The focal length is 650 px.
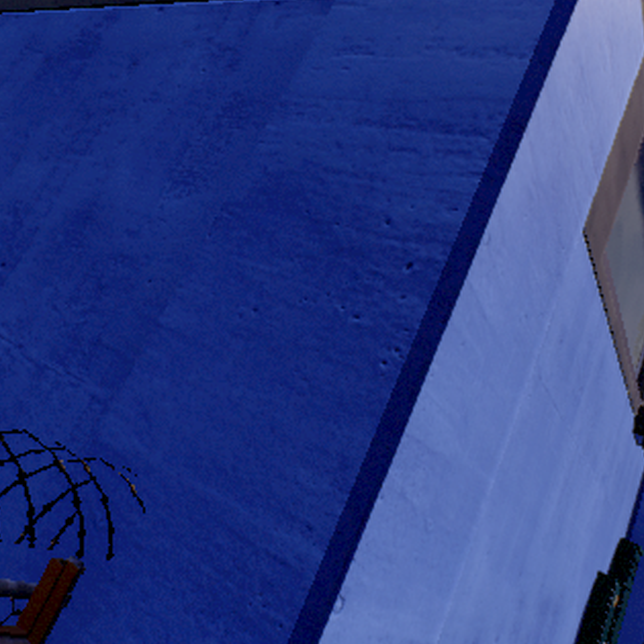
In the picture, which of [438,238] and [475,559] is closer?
[438,238]

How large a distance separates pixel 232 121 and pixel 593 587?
755cm

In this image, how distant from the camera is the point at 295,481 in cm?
182

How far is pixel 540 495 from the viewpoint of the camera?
543 centimetres

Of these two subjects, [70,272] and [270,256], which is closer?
[270,256]

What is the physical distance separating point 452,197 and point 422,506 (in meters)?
0.90

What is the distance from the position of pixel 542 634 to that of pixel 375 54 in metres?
6.00

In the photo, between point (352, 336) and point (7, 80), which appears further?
point (7, 80)

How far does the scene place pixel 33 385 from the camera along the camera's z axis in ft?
10.3

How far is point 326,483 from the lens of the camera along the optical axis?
1781 mm

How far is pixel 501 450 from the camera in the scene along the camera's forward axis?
255cm

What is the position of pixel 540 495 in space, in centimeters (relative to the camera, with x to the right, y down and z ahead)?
(164, 127, 543)

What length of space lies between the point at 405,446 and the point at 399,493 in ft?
0.45

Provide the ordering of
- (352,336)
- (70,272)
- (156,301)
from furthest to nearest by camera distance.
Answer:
(70,272) > (156,301) > (352,336)

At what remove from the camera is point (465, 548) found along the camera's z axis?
2456 millimetres

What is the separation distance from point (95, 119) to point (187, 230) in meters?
1.37

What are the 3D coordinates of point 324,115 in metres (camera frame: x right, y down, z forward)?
(0.01, -0.76, 2.32)

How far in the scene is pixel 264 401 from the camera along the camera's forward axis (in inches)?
77.0

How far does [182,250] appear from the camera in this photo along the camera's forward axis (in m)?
3.08

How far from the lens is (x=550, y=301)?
2634mm

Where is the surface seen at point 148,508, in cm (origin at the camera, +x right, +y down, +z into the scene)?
(-52, 53, 198)

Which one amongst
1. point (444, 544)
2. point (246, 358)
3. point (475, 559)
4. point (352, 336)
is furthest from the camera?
point (475, 559)

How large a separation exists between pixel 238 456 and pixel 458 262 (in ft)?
2.74
